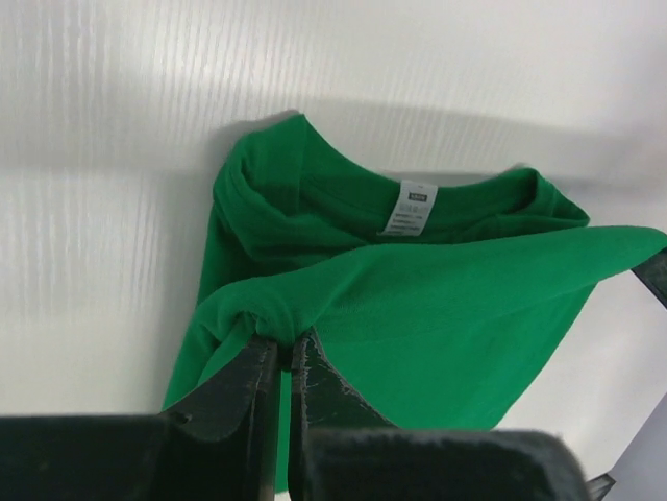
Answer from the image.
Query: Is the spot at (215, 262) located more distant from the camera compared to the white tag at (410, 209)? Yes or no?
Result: No
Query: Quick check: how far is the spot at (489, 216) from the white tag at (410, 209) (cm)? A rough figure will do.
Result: 6
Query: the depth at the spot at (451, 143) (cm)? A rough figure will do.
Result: 23
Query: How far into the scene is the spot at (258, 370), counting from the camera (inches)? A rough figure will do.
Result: 4
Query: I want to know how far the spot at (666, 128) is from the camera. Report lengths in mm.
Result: 322
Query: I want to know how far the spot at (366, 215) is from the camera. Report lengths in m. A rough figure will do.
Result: 0.22
